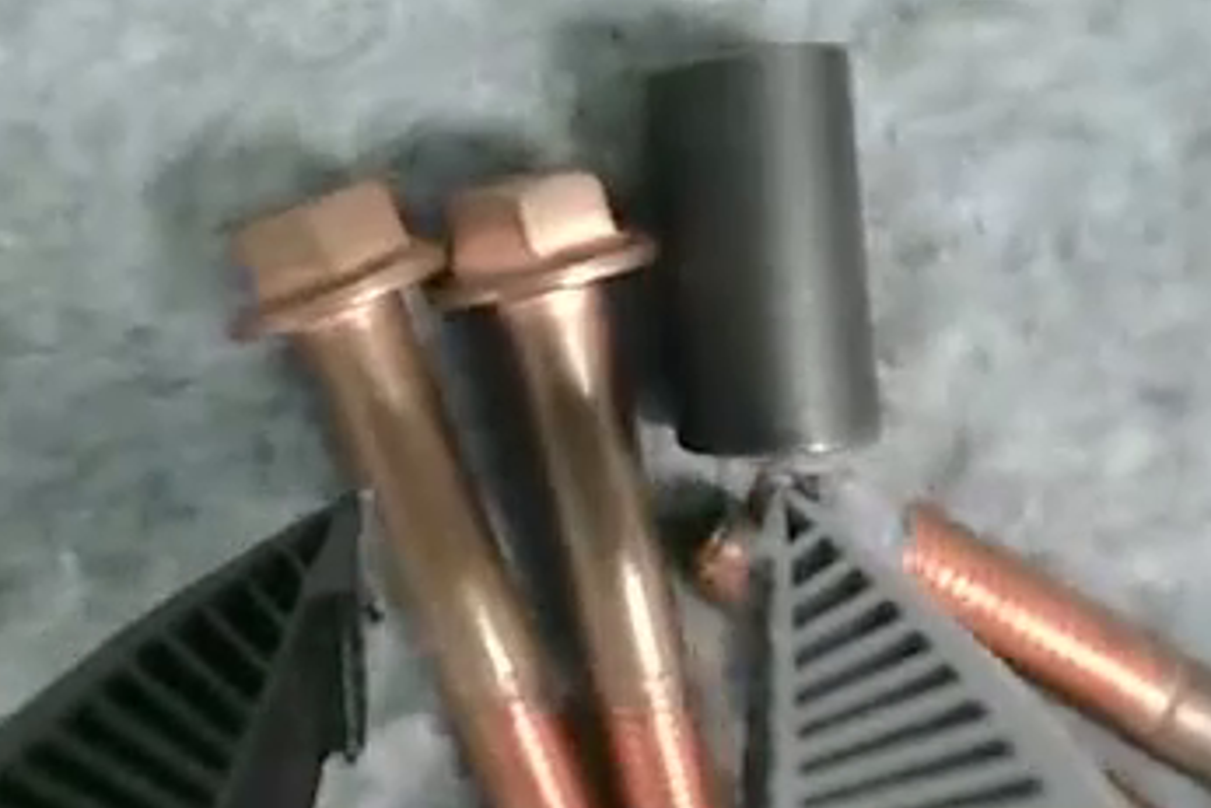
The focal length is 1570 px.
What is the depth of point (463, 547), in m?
0.135
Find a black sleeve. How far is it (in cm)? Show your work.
Position in the image: (754, 253)
Edges: (741, 47), (777, 455)
Apparent size = sqrt((777 - 741)^2 + (455 - 47)^2) = 410 px
Real size ≈ 3.3 cm
Distance = focal length * real size / apparent size = 1570 * 3.3 / 410 = 12.6 cm
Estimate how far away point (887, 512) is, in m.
0.140
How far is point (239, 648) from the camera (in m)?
0.113
